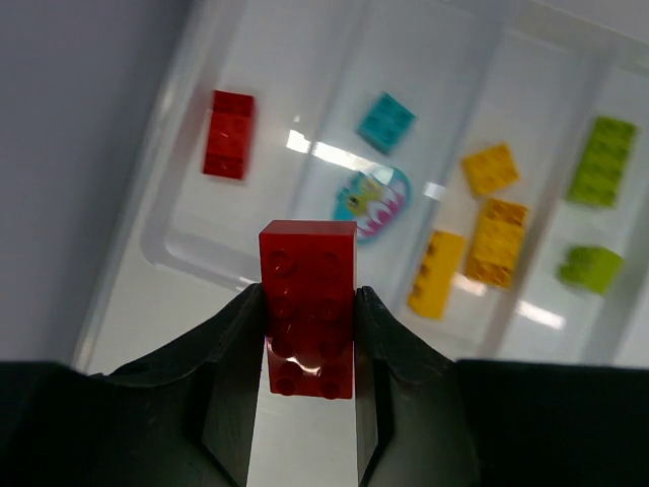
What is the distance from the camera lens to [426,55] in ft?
1.020

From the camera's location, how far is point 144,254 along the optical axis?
1.080 feet

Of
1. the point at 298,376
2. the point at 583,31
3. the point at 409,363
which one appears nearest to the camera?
the point at 409,363

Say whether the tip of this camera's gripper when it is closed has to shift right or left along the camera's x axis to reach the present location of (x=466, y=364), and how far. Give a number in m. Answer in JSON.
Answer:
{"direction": "right", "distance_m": 0.020}

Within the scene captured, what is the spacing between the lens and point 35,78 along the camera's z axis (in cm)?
23.9

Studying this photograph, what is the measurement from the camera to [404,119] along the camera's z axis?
0.295 metres

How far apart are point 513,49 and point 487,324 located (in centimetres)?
22.0

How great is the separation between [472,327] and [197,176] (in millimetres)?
255

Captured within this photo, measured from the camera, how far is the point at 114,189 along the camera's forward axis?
13.00 inches

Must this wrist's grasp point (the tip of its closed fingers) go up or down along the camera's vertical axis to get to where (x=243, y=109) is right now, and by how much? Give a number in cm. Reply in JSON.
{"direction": "up", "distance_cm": 12.4}

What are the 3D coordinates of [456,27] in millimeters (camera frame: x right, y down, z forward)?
(108, -175, 309)

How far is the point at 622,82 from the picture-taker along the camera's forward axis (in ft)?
1.013

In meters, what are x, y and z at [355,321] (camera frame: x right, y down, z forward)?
(0.010, 0.021, 0.118)

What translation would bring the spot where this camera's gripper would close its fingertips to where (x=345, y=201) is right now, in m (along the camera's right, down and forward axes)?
(0.023, -0.052, 0.137)

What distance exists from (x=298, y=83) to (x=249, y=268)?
6.03 inches

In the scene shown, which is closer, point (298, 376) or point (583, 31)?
point (298, 376)

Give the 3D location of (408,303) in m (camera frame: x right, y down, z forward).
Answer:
(0.066, 0.040, 0.296)

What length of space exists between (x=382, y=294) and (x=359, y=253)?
0.039 metres

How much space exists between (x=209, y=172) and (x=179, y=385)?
10.45 inches

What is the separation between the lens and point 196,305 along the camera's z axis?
331 mm

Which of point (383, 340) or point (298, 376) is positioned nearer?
point (383, 340)

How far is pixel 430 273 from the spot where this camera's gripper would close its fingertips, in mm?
163

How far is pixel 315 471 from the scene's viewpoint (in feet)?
1.102

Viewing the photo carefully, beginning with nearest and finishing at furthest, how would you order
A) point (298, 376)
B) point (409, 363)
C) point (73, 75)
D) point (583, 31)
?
1. point (409, 363)
2. point (298, 376)
3. point (73, 75)
4. point (583, 31)

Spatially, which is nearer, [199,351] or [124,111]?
[199,351]

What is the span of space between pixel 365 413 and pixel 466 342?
0.852ft

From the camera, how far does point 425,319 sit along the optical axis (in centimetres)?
32.2
